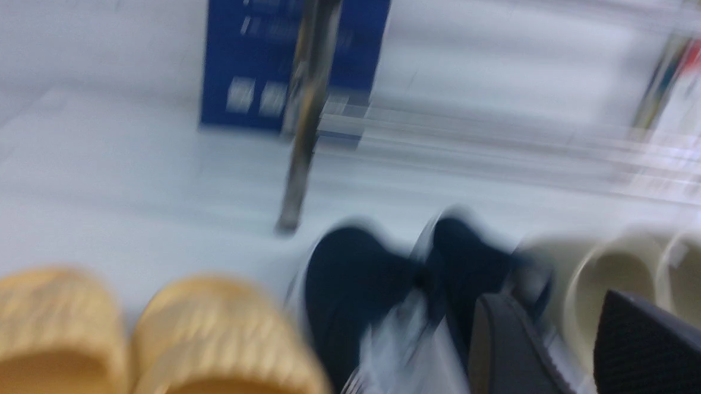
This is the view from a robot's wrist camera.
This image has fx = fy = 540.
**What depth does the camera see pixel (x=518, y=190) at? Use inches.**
The depth is 26.5 inches.

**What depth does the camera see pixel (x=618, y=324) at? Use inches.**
The depth is 4.2 inches.

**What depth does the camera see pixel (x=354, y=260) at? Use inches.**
The depth is 13.9 inches.

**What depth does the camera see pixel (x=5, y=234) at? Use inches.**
The depth is 16.0 inches.

